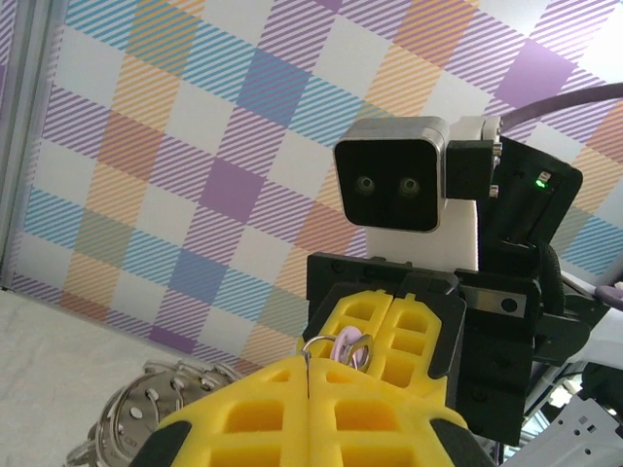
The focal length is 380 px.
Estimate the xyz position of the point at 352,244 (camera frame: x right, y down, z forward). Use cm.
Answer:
(8.2, 1.7, 66.7)

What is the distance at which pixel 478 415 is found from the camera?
0.522 feet

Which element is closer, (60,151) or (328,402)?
(328,402)

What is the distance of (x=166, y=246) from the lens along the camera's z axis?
67.1 centimetres

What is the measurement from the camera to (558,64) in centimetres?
55.7

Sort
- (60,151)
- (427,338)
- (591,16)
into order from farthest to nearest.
(60,151), (591,16), (427,338)

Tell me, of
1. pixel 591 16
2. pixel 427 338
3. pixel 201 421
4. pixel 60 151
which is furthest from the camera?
pixel 60 151

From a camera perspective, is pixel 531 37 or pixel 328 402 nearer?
pixel 328 402

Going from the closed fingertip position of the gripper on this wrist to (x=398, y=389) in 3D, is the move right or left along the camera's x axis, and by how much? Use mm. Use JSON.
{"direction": "right", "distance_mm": 17}

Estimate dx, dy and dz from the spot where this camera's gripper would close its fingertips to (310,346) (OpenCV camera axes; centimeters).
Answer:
(0.1, 0.4, 3.9)

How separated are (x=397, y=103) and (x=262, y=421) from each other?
580 mm

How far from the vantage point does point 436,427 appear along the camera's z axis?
0.199 ft

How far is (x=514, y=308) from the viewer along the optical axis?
0.157 m

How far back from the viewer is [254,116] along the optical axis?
0.591m

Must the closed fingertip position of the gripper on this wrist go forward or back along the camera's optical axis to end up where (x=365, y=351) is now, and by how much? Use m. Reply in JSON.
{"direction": "forward", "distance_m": 0.031}

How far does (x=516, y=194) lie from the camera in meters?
0.207

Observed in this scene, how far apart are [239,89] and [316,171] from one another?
6.80 inches

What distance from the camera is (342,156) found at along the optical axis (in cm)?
15.5

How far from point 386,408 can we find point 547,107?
17.9cm

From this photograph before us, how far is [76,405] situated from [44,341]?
0.129 meters

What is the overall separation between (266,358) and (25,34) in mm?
648

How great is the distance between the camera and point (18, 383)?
50.2cm

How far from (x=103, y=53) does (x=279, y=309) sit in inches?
19.81

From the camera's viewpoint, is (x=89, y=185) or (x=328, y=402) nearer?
(x=328, y=402)

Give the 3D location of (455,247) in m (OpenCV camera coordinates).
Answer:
(0.066, 0.006, 0.169)

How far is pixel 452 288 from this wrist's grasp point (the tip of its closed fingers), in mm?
81

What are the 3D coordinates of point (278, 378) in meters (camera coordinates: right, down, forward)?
(-0.006, 0.030, 0.080)
